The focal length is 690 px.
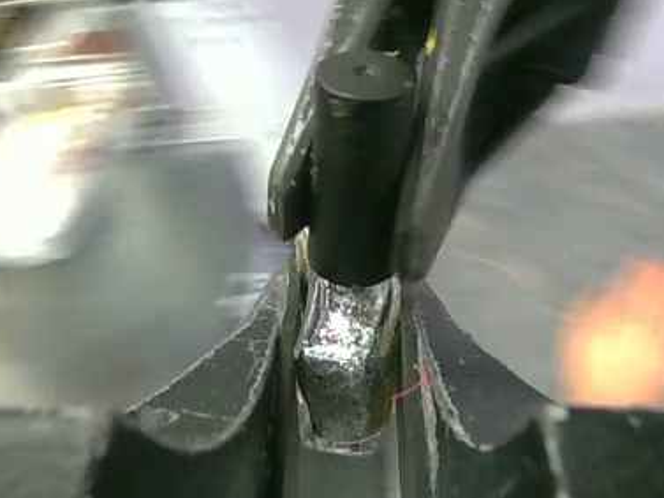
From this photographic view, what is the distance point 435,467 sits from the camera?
0.075 m

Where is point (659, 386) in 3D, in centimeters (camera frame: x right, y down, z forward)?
(25.0, 10.4, 52.2)

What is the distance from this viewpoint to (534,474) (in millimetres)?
43

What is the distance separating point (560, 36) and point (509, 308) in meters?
0.516

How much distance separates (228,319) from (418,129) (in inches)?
23.16

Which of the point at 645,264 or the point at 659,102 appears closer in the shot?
the point at 645,264

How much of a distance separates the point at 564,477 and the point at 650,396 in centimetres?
54.3

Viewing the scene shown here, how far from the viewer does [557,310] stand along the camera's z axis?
0.616 metres

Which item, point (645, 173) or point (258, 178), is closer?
point (645, 173)

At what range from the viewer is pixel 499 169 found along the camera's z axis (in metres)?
0.744

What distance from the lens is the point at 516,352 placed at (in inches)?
23.54

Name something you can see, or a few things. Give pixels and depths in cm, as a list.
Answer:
- small silvery bottle (339,365): 11.1 cm

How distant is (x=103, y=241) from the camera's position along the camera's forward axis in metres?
0.781

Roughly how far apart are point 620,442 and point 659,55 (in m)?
0.822

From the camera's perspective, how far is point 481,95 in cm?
11.6

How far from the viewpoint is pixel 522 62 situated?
0.427 feet

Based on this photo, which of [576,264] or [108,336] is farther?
[108,336]

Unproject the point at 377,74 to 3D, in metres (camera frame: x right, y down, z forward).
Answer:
(0.007, -0.025, 0.095)
